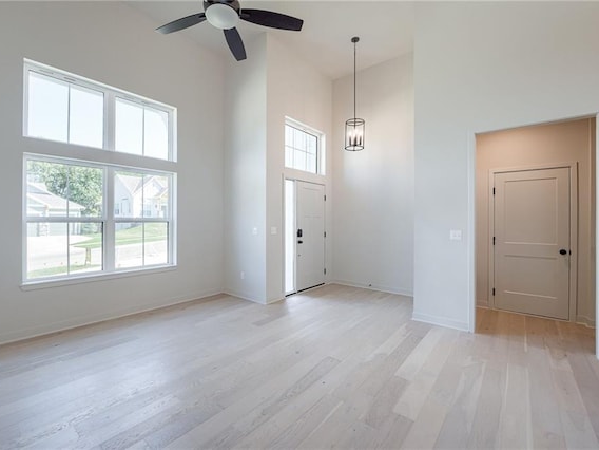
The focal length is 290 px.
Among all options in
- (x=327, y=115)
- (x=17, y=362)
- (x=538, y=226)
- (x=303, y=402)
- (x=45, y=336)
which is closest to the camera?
(x=303, y=402)

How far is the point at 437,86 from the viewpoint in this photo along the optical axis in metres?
3.69

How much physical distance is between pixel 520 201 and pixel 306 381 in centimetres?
387

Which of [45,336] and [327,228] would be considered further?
[327,228]

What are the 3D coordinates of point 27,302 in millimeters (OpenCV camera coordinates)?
(-3078, 877, 3102)

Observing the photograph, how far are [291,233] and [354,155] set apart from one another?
2.06 meters

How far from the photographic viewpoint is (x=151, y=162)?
418 centimetres

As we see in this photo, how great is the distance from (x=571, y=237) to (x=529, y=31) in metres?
2.54

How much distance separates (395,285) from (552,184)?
8.71 feet

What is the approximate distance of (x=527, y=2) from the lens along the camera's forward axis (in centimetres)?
315

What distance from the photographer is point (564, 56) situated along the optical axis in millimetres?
2985

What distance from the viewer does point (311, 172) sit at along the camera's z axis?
570 centimetres

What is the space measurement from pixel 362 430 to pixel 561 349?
102 inches

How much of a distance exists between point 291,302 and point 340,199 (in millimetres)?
2461

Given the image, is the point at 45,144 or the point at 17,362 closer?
the point at 17,362

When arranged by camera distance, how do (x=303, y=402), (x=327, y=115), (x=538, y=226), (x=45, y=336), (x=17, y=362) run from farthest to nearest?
(x=327, y=115)
(x=538, y=226)
(x=45, y=336)
(x=17, y=362)
(x=303, y=402)

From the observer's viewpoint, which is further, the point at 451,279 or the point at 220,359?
the point at 451,279

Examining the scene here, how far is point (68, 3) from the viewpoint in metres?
3.34

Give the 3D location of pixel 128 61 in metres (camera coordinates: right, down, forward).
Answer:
(-2.41, -2.29, 3.91)

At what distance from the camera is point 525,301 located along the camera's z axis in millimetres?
4147

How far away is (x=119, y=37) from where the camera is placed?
3.82 meters

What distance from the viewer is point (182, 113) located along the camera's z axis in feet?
15.0

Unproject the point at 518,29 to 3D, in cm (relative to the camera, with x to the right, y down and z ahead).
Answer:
(237, -213, 320)
